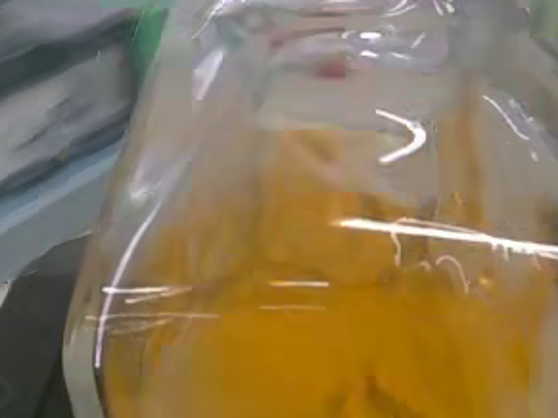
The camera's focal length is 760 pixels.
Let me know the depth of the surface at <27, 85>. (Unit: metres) 0.339
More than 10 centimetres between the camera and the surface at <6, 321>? No
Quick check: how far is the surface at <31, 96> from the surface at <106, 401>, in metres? 0.302
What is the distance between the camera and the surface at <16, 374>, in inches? 2.5
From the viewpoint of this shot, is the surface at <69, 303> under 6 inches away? Yes
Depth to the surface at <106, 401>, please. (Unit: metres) 0.065
